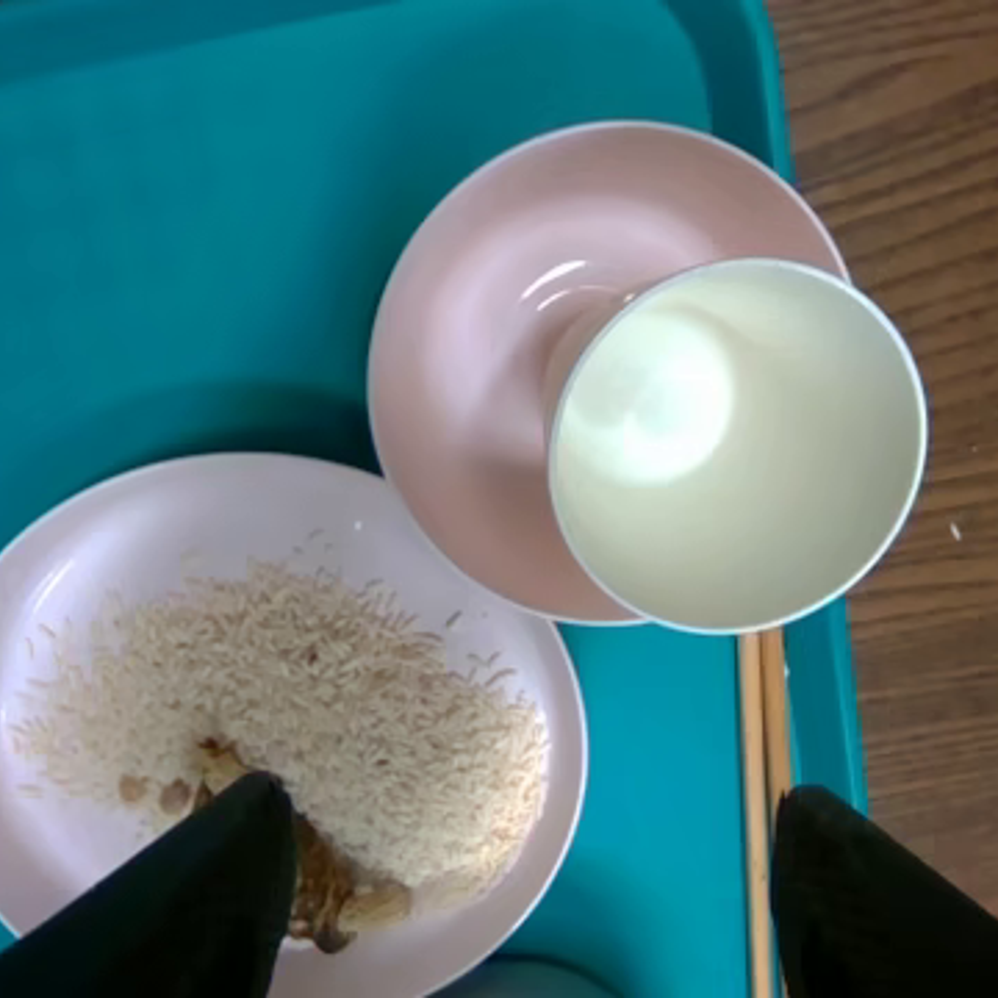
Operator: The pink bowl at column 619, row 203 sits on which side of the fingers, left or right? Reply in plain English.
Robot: From the hand's current position, the pink bowl at column 619, row 203 is to the right.
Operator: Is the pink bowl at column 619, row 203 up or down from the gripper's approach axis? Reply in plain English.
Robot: In the tool frame, the vertical direction toward the pink bowl at column 619, row 203 is up.
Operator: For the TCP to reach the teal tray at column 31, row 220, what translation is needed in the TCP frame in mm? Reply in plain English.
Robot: Relative to the gripper's fingertips, the teal tray at column 31, row 220 is positioned 133 mm to the left, 35 mm up and 174 mm forward.
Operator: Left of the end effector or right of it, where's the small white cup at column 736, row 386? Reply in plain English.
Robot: To center on the small white cup at column 736, row 386, the arm must translate right.
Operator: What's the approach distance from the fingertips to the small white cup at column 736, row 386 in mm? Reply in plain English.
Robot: To be level with the small white cup at column 736, row 386, the gripper must still advance 164 mm.
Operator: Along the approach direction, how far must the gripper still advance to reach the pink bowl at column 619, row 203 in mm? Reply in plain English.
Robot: Along where the gripper points, the separation between its tips and the pink bowl at column 619, row 203 is 163 mm.
